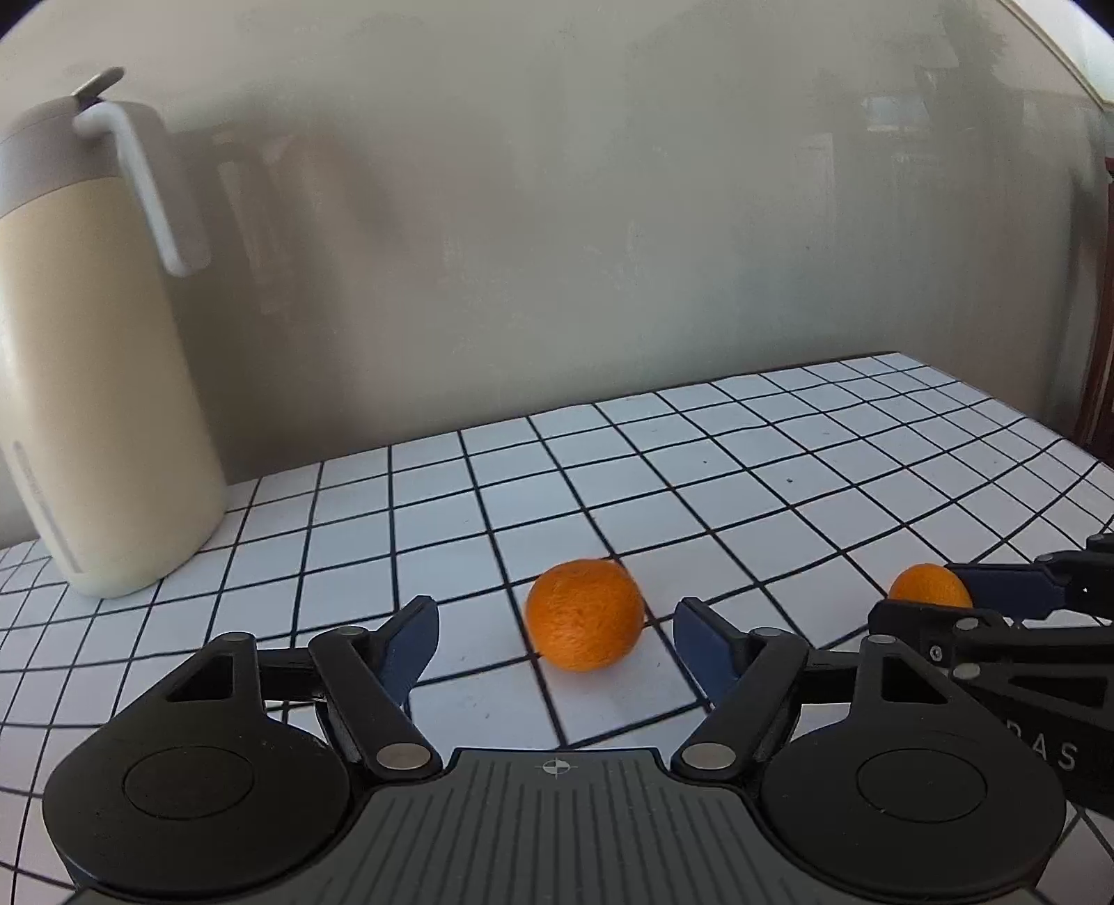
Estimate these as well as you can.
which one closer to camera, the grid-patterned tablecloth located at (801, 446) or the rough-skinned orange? The rough-skinned orange.
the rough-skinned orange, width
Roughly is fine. 0.04 m.
